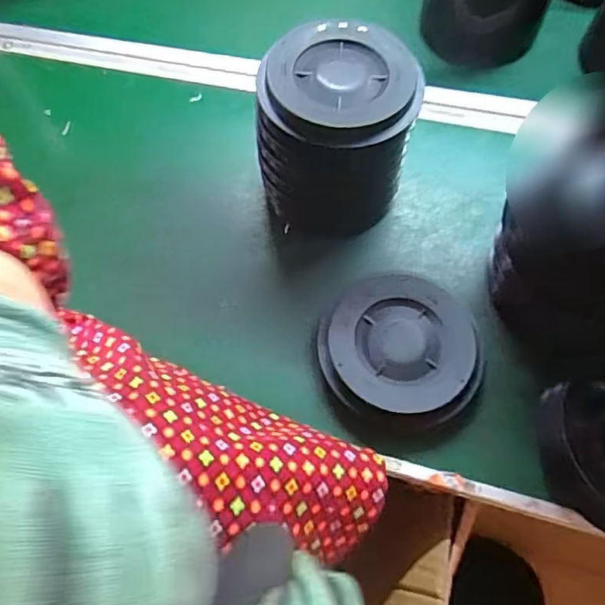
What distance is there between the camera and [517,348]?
441mm

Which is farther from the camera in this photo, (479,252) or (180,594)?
(479,252)

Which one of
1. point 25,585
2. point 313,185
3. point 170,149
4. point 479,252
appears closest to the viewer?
point 25,585

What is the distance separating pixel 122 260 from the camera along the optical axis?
1.598ft

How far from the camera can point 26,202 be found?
25.0 centimetres

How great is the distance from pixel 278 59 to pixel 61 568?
349 mm

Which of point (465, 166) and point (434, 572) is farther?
point (465, 166)

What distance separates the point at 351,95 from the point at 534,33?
0.323 meters

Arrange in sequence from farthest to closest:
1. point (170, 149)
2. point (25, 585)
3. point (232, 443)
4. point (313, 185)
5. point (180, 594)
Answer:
point (170, 149)
point (313, 185)
point (232, 443)
point (180, 594)
point (25, 585)

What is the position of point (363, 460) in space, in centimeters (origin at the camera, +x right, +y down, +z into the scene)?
(3.8, 9.8, 37.1)

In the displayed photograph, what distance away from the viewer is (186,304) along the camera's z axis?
0.471 m

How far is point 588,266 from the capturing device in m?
0.406

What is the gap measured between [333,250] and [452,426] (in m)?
0.169

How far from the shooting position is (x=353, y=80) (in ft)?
1.297

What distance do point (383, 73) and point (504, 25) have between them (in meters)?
0.265

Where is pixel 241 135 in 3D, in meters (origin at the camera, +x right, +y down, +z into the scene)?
(-0.062, -0.170, 0.540)

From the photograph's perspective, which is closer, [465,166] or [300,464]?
[300,464]

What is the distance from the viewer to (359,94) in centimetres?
39.0

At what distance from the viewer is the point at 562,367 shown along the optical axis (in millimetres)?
425

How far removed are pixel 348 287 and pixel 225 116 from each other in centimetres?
23.9

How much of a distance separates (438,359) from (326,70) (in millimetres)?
233

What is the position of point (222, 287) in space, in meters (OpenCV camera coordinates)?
(-0.069, -0.015, 0.477)

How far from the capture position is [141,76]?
59.0 cm
